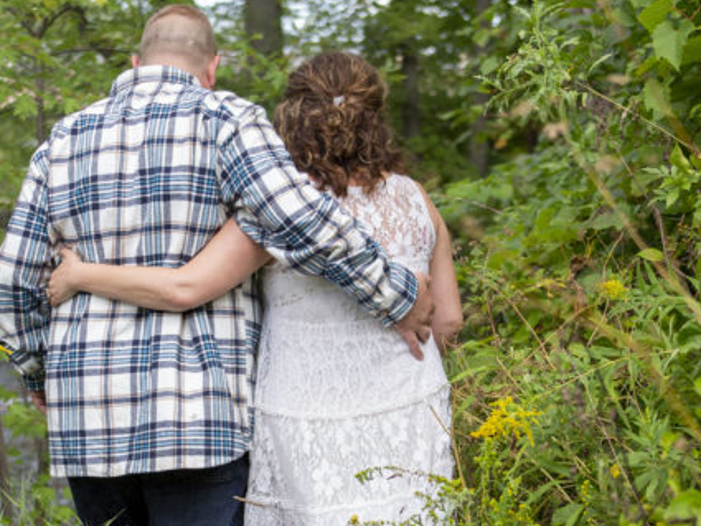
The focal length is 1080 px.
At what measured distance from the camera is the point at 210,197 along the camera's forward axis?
2595mm

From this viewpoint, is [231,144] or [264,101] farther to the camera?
[264,101]

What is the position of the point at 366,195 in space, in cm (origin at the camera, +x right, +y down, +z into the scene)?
(4, -18, 287)

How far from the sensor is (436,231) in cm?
297

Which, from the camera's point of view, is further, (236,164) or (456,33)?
(456,33)

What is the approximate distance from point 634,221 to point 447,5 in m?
6.08

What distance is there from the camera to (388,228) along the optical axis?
2855mm

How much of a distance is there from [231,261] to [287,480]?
58 centimetres

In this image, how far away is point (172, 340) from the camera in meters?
2.53

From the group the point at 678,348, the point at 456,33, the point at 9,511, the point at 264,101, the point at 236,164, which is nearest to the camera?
the point at 678,348

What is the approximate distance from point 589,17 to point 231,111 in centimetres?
148

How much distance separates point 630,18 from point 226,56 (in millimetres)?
2823

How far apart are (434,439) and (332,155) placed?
0.78 m

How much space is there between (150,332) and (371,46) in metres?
6.12

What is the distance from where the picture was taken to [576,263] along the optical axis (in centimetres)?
324

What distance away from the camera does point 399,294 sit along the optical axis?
2656mm

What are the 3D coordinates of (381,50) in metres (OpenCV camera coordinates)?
(0.22, -1.60, 8.33)

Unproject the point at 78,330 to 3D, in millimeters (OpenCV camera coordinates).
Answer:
(-662, 164, 2558)

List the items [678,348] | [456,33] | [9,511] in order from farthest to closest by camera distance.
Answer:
[456,33], [9,511], [678,348]

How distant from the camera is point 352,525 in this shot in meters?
2.43

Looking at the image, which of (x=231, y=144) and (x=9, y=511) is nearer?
(x=231, y=144)

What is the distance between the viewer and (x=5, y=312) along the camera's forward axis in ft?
8.94

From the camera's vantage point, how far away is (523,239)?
3391 millimetres
